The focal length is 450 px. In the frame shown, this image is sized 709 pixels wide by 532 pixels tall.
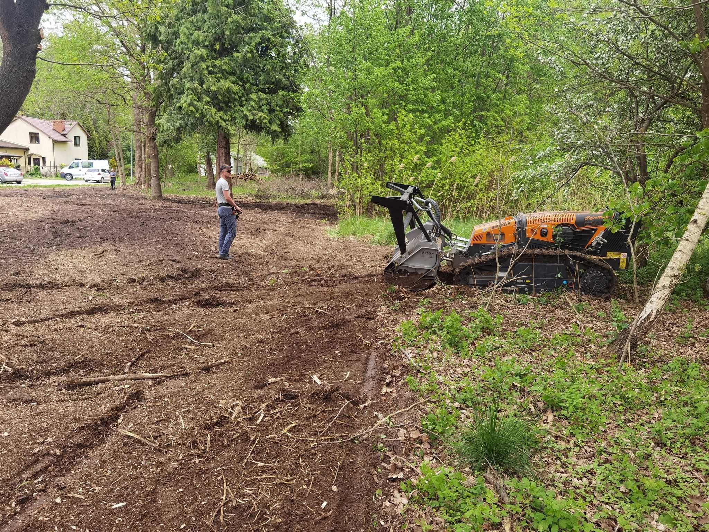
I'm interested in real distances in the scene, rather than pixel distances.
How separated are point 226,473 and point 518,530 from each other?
188 cm

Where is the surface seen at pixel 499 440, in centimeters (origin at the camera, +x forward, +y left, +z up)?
(309, -99, -119)

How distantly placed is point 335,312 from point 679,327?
439cm

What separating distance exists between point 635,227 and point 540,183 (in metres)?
2.39

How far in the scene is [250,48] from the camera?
63.7ft

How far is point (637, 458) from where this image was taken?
3.12 metres

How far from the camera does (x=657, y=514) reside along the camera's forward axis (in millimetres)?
2637

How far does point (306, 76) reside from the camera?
19.8 meters

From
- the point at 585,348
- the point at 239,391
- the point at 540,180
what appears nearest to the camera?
the point at 239,391

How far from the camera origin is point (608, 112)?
821 cm

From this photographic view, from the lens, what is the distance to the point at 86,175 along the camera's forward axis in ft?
115

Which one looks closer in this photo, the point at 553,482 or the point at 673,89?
the point at 553,482

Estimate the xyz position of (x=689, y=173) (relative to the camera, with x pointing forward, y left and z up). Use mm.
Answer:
(5281, -3909, 1081)

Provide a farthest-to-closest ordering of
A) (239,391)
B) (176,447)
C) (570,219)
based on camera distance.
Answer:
(570,219) > (239,391) > (176,447)

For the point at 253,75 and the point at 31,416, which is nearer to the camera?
the point at 31,416

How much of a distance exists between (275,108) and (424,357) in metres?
18.1

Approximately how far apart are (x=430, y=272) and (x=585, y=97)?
15.4 feet

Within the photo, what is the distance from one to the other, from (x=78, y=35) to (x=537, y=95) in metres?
18.6

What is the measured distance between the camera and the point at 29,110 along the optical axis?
41.8m

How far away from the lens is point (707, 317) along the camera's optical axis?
6016 mm

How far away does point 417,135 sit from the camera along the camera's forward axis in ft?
47.8

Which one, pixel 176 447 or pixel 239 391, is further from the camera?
pixel 239 391

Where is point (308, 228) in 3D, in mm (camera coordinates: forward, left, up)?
(14562, 1487, 1209)
